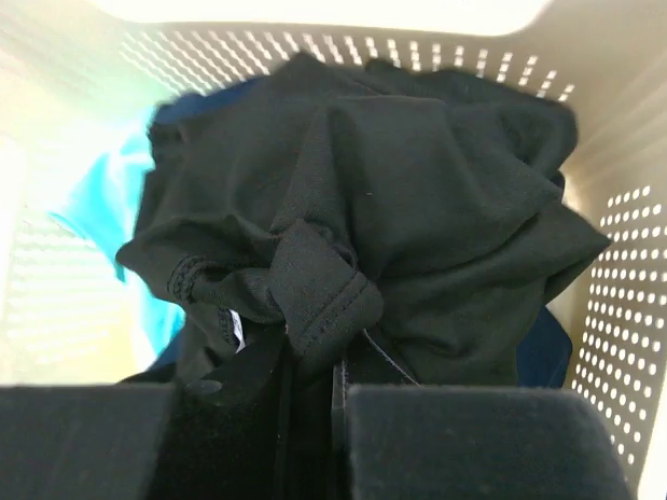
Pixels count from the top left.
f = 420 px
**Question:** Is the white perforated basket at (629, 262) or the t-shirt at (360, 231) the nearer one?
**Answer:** The t-shirt

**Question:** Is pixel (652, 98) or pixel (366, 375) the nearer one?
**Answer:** Pixel (366, 375)

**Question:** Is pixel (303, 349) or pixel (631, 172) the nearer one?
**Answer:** Pixel (303, 349)

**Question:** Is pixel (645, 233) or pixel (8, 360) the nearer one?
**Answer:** Pixel (645, 233)

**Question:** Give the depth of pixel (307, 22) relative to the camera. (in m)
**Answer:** About 0.190 m

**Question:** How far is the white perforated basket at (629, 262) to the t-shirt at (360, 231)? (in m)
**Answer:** About 0.164 m

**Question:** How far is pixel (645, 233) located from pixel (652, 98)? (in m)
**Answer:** About 0.066 m

